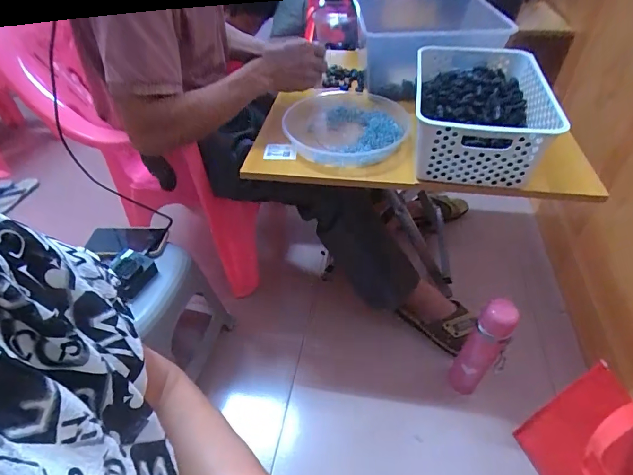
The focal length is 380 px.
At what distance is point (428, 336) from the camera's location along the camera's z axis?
962 mm

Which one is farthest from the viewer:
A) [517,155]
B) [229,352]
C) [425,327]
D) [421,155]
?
[229,352]

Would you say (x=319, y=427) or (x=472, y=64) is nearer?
(x=472, y=64)

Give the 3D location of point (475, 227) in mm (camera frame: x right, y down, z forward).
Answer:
(518, -33, 1228)

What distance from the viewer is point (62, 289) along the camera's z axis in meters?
0.23

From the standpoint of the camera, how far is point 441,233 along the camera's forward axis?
50.32 inches

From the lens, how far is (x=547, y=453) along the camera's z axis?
73.4 cm

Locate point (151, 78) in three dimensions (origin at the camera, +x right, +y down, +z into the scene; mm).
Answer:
(-268, -257, 613)

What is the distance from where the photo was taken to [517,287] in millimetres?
1244

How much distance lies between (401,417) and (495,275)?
654 mm

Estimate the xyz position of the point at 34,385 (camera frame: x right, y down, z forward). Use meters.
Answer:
(-0.136, 0.071, 0.182)

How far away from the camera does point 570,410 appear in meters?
0.69

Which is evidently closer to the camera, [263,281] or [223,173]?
[223,173]

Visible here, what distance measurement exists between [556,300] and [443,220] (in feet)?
1.38

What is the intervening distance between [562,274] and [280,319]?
861 mm

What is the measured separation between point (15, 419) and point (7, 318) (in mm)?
49

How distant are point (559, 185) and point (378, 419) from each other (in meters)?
0.61

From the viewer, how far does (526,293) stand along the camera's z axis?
122.6 cm

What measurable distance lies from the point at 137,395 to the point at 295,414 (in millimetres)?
742

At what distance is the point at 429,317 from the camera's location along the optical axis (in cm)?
95.7

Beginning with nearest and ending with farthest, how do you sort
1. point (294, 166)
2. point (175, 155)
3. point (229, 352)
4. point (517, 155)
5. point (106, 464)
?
point (106, 464), point (517, 155), point (294, 166), point (175, 155), point (229, 352)

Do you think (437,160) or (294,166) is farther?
(294,166)

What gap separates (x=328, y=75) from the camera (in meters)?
0.88
